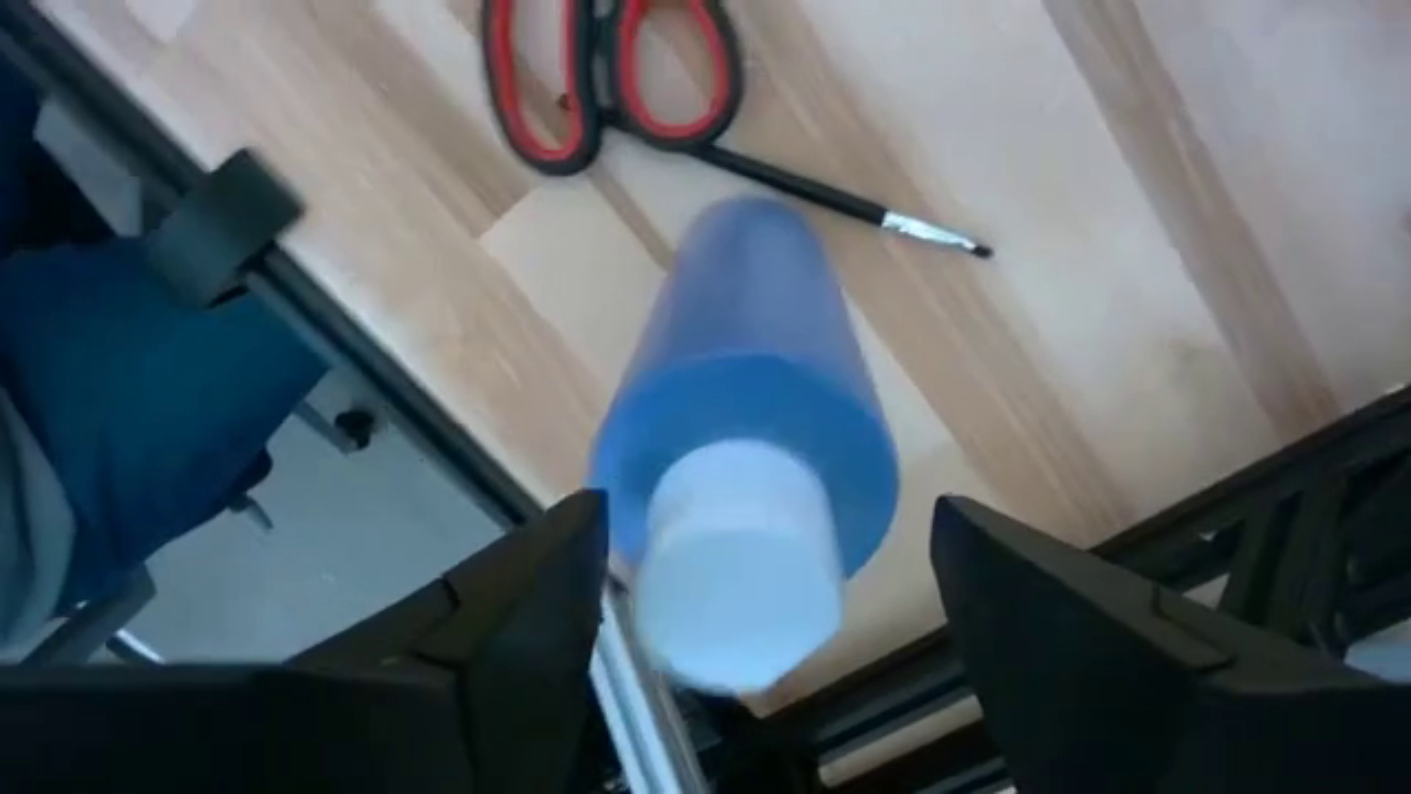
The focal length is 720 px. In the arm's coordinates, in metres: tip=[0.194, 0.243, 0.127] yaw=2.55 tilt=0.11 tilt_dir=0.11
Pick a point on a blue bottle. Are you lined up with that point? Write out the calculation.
Blue bottle: pixel (746, 440)
Where the gripper would land: (776, 523)
Offset right in the picture ~ -0.005 m
Offset up in the picture ~ 0.013 m
Picture right, in the arm's axes = (cos(yaw), sin(yaw)) = (cos(2.55), sin(2.55)) = (-0.830, 0.558)
Picture up, in the arm's axes = (-sin(yaw), cos(yaw)) = (-0.558, -0.830)
Move = offset right * picture right + offset up * picture up = -0.005 * (-0.830, 0.558) + 0.013 * (-0.558, -0.830) = (-0.003, -0.014) m
New position = tip + move = (0.194, 0.243) + (-0.003, -0.014) = (0.191, 0.229) m
Length of the move = sqrt((-0.003)**2 + (-0.014)**2) = 0.014 m
Lined up (within 0.02 m)? 0.014 < 0.02, so yes
